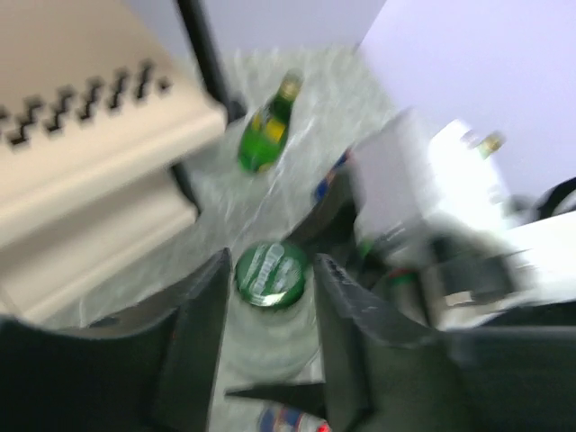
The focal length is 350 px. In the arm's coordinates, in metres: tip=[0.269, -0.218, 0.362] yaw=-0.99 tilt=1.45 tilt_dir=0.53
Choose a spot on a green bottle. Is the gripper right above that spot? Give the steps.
Green bottle: pixel (263, 143)
Spot straight below the gripper: (272, 260)
Offset right in the picture ≈ 0.061 m, after correcting for the viewing angle (in raw pixels, the point is left of the landing spot)
Offset up in the picture ≈ 0.306 m
Picture right, in the arm's axes = (cos(yaw), sin(yaw)) = (cos(-0.99), sin(-0.99)) = (0.549, -0.836)
Picture up, in the arm's axes = (-sin(yaw), cos(yaw)) = (0.836, 0.549)
Move = offset right × picture right + offset up × picture up = 0.061 × (0.549, -0.836) + 0.306 × (0.836, 0.549) = (0.289, 0.117) m
New position = tip + move = (0.269, -0.218) + (0.289, 0.117) = (0.558, -0.101) m
Length of the move = √(0.289² + 0.117²) = 0.312 m
Lined up (within 0.02 m)? 0.312 ≥ 0.02, so no
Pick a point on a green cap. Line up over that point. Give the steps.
Green cap: pixel (271, 269)
Spot straight below the gripper: (272, 260)
Offset right in the picture ≈ -0.007 m
Offset up in the picture ≈ -0.013 m
Picture right, in the arm's axes = (cos(yaw), sin(yaw)) = (cos(-0.99), sin(-0.99)) = (0.549, -0.836)
Picture up, in the arm's axes = (-sin(yaw), cos(yaw)) = (0.836, 0.549)
Move = offset right × picture right + offset up × picture up = -0.007 × (0.549, -0.836) + (-0.013) × (0.836, 0.549) = (-0.015, -0.001) m
New position = tip + move = (0.269, -0.218) + (-0.015, -0.001) = (0.254, -0.219) m
Length of the move = √((-0.015)² + (-0.001)²) = 0.015 m
Lined up before moving (within 0.02 m)? 0.015 < 0.02, so yes
